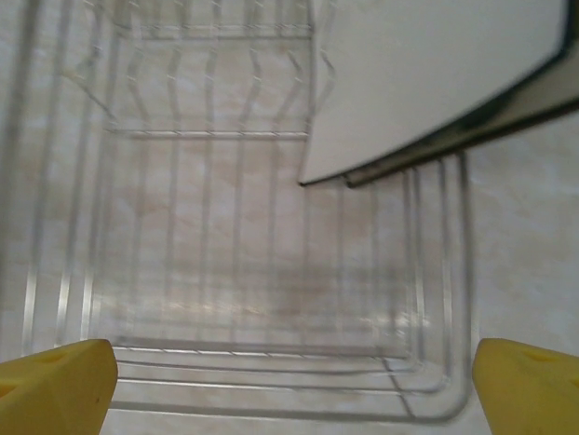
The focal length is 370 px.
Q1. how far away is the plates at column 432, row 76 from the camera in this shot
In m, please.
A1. Roughly 0.195m.

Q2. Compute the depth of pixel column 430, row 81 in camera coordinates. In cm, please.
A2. Maybe 19.6cm.

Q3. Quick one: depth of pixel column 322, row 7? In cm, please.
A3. Its depth is about 36.2cm.

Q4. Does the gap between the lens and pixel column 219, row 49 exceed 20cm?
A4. yes

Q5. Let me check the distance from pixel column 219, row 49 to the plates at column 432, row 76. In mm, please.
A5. That's roughly 254mm.

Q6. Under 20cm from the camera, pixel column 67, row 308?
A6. no

